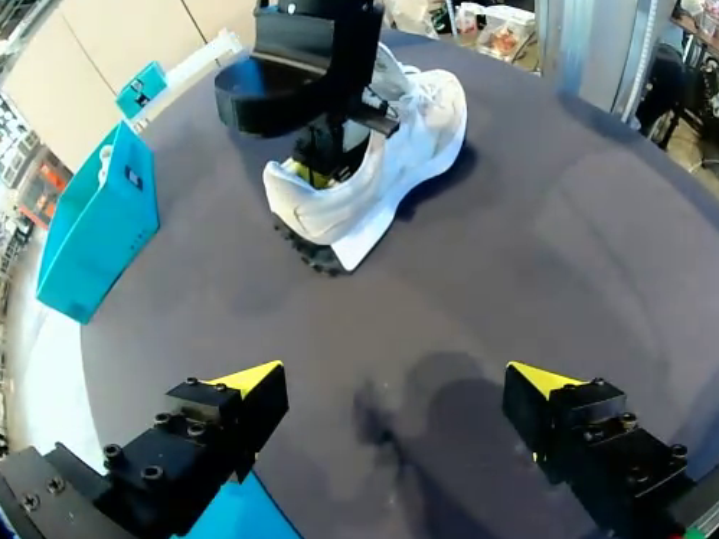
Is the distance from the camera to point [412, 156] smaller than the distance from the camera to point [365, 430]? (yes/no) no
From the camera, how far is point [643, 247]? ~21.4 cm
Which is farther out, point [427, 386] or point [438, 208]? point [438, 208]
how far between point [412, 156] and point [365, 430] ~25.5 cm
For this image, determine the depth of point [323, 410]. ~25.5 cm
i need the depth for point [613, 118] ~28.4 cm
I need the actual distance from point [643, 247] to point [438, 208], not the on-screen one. ~23.5 cm
